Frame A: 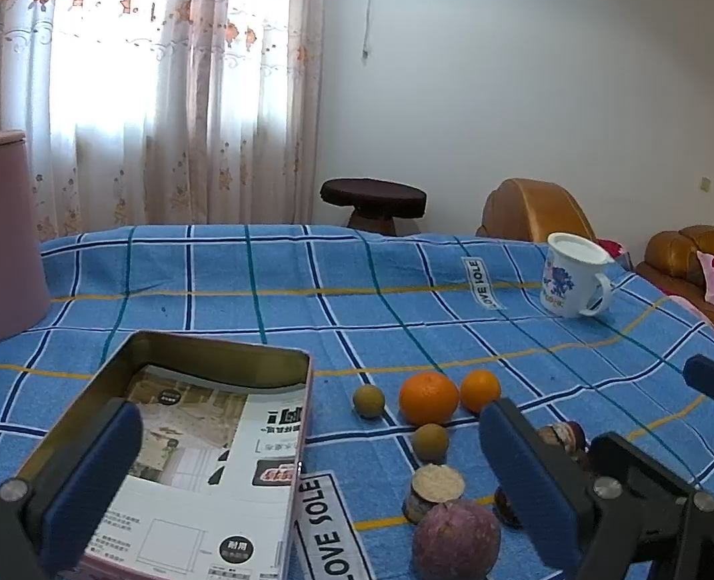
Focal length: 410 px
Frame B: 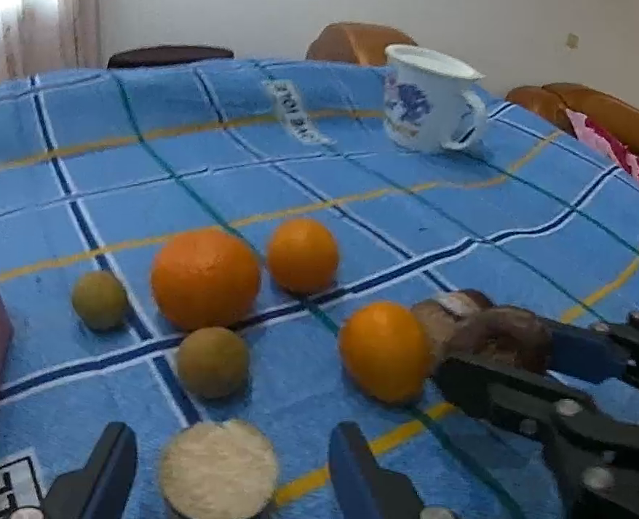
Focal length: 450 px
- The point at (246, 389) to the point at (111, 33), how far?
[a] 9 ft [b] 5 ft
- a
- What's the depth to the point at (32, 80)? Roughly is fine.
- 1 ft.
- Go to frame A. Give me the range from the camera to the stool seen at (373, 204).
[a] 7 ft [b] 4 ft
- a
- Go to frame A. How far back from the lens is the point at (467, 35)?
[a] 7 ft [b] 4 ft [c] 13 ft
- a
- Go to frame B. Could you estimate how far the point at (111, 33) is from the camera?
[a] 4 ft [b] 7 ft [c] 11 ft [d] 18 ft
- b
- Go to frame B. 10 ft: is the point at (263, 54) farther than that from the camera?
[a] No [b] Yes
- a
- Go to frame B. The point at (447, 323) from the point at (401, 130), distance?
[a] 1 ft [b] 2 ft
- a
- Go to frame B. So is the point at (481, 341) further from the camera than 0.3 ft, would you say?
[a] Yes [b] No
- a
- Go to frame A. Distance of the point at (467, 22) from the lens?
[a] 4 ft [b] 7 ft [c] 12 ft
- b
